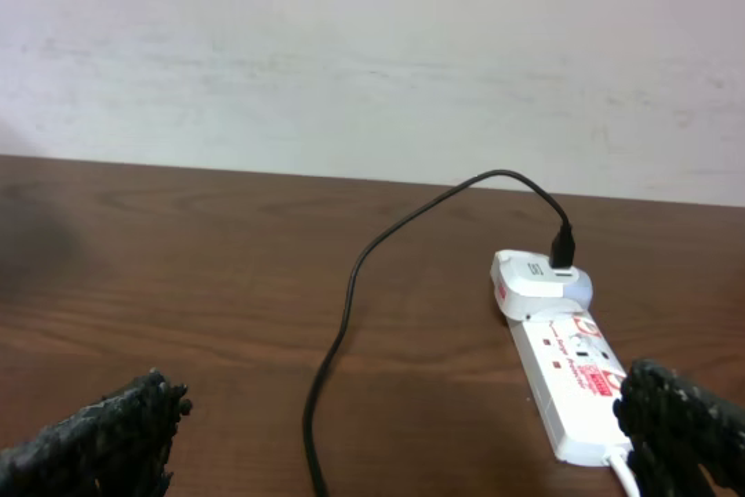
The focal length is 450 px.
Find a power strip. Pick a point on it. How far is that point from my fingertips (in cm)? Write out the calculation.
Where the fingertips would meet: at (384, 411), depth ~ 9.5 cm
Power strip: at (574, 370), depth ~ 29.6 cm
Ahead = object depth - fingertip depth = 29.6 - 9.5 = 20.1 cm
Right of the fingertips ~ 12.6 cm
Down from the fingertips ~ 4.8 cm
Total distance = sqrt(ahead**2 + right**2 + down**2) = sqrt(20.1**2 + 12.6**2 + 4.8**2) = 24.2 cm
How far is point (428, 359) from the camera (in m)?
0.334
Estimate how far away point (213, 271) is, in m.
0.411
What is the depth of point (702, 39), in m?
0.520
